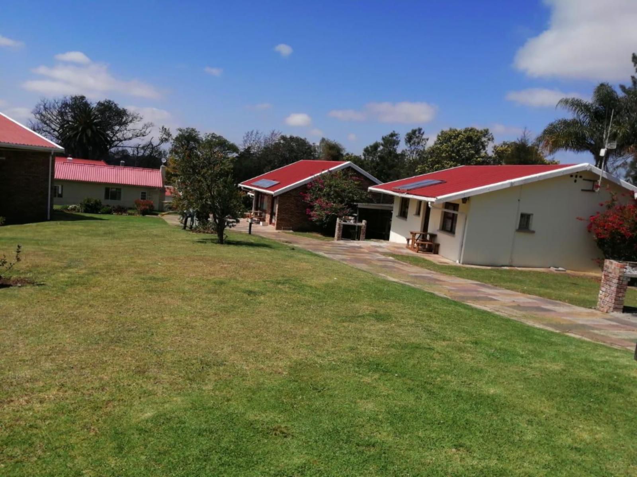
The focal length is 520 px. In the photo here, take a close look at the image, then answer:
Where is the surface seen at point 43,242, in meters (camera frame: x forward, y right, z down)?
(14.64, -7.80, 0.11)

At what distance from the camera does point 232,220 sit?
18609 mm

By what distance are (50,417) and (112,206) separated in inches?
1481

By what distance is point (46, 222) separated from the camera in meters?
23.2

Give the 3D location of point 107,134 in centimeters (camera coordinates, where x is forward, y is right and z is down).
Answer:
(7394, -3019, -1497)

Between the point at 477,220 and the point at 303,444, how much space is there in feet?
58.7

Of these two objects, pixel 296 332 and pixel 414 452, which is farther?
pixel 296 332

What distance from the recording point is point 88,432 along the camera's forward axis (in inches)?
153

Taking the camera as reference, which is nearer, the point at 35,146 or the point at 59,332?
the point at 59,332

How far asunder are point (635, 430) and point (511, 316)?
18.8 feet

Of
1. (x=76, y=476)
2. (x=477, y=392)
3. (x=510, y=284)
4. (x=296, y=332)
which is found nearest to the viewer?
(x=76, y=476)

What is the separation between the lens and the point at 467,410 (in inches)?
192

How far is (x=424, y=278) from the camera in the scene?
15.3 metres

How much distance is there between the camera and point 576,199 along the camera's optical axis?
21.9 m

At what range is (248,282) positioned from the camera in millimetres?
10086

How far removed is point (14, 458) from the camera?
11.5 ft

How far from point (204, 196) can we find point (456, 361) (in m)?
13.0

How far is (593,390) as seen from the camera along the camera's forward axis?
5863 mm

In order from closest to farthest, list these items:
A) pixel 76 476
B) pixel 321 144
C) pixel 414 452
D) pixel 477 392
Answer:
pixel 76 476
pixel 414 452
pixel 477 392
pixel 321 144

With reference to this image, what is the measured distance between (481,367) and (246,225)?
27.8m

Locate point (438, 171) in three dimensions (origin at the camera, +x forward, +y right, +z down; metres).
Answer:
(30.42, 7.10, -3.93)

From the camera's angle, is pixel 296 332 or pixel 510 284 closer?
pixel 296 332

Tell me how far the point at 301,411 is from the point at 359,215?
29.0m
